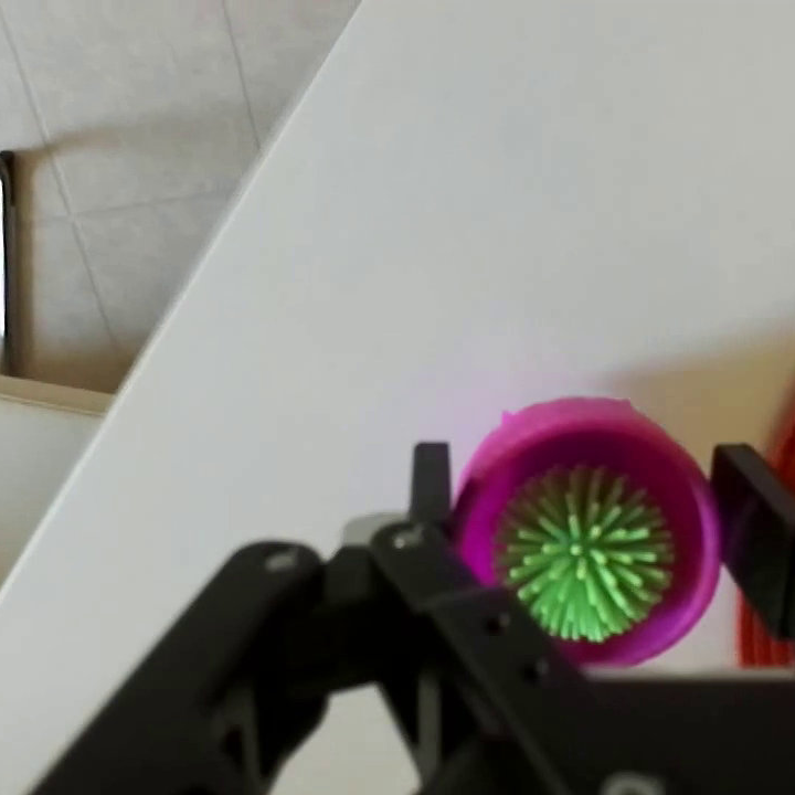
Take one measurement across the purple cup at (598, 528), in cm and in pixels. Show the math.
Real size ≈ 5.7 cm
Edges: (488, 434), (700, 615)
Size in pixels = √((700 - 488)² + (615 - 434)²) = 279 px
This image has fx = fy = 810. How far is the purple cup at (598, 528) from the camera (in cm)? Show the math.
Depth = focal length · real size / size in pixels = 810 · 5.7 / 279 = 16.5 cm
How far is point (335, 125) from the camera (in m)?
0.175
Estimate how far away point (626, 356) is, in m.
0.195
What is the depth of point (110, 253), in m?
0.947
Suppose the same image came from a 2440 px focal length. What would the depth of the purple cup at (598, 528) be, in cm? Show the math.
Depth = focal length · real size / size in pixels = 2440 · 5.7 / 279 = 49.8 cm
